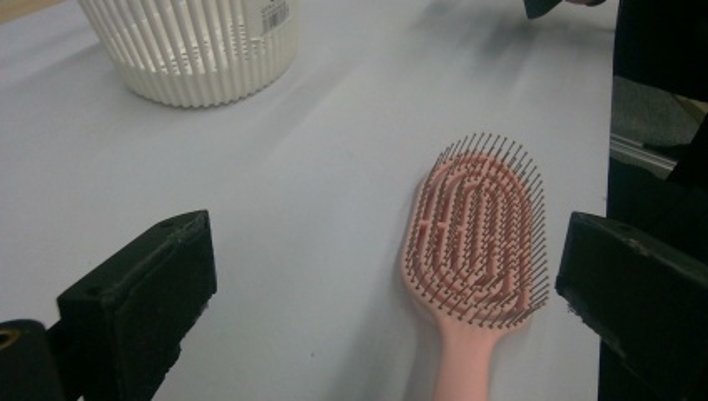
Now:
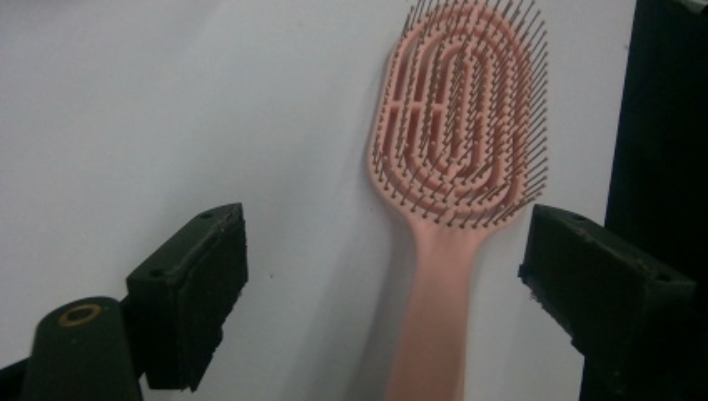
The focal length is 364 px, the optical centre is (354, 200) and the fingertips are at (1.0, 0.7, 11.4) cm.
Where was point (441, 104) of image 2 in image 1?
[461, 226]
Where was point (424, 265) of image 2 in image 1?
[449, 355]
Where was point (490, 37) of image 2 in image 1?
[499, 181]
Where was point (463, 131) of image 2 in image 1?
[479, 249]
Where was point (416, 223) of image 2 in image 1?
[442, 318]
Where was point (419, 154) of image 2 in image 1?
[444, 264]
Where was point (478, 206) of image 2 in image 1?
[493, 310]
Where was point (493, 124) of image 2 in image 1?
[503, 246]
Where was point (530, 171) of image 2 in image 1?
[534, 286]
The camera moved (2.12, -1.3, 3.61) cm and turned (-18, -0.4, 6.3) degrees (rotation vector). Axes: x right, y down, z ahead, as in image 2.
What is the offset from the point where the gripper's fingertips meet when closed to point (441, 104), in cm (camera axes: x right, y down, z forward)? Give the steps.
Same point in image 1: (461, 226)
Lens distortion: small
With the camera's turn undone = (461, 226) rotated by (18, 0.4, -6.3) degrees = (463, 97)
Disparity in x = 463 − 441 = 22 px
Pixels from centre = 463 − 354 = 109 px
Depth = (focal length × move right − pixels from centre × move ahead) ÷ disparity = (364 × 2.12 − 109 × 3.61) ÷ 22 = (771.68 − 393.49) ÷ 22 = 378.19 ÷ 22 = 17.2 cm
Right of the camera = (x − centre x) × depth ÷ focal length = (441 − 354) × 17.2 ÷ 364 = 4.1 cm
Down from the camera = (y − centre y) × depth ÷ focal length = (104 − 200) × 17.2 ÷ 364 = -4.5 cm
From the fingertips = (right, down, depth) − fingertips = (4.1, -4.5, 17.2) − (1.0, 0.7, 11.4) = (3.1, -5.2, 5.8) cm
Between the fingers? no
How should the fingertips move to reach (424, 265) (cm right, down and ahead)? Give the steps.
Same point in image 1: (449, 355)
Lens distortion: small
With the camera's turn undone = (449, 355) rotated by (18, 0.4, -6.3) degrees = (454, 222)
Disparity in y = 222 − 265 = -43 px
Pixels from centre = 222 − 200 = 22 px
Depth = (focal length × move down − pixels from centre × move ahead) ÷ disparity = (364 × (-1.3) − 22 × 3.61) ÷ (-43) = (-473.2 − 79.42) ÷ (-43) = -552.62 ÷ (-43) = 12.9 cm
Right of the camera = (x − centre x) × depth ÷ focal length = (424 − 354) × 12.9 ÷ 364 = 2.5 cm
Down from the camera = (y − centre y) × depth ÷ focal length = (265 − 200) × 12.9 ÷ 364 = 2.3 cm
From the fingertips = (right, down, depth) − fingertips = (2.5, 2.3, 12.9) − (1.0, 0.7, 11.4) = (1.5, 1.6, 1.5) cm
Between the fingers? no
